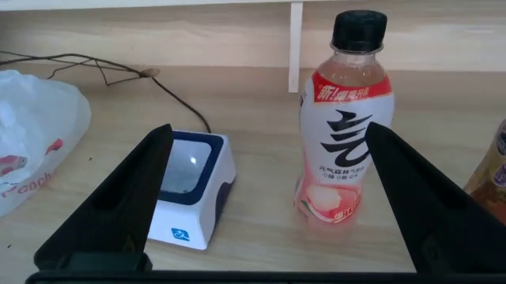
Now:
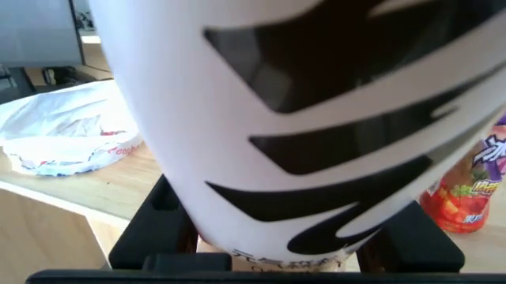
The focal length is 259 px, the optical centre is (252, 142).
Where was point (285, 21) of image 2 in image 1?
moved
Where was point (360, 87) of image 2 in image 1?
moved
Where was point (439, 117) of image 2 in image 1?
moved
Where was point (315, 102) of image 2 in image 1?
moved
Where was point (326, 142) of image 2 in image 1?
moved
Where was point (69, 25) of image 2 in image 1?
out of view
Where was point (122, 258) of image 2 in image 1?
on the gripper
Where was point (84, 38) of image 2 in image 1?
out of view
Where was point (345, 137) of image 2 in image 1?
moved
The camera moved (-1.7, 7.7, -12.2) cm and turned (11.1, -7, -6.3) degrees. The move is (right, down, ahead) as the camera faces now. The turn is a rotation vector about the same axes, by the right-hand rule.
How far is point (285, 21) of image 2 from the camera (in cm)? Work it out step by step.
Same point in image 1: it moved, so can't triangulate
Depth by eye ≈ 3.4 cm
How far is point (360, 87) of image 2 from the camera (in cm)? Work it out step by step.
Same point in image 1: it moved, so can't triangulate
Depth by eye ≈ 3.8 cm
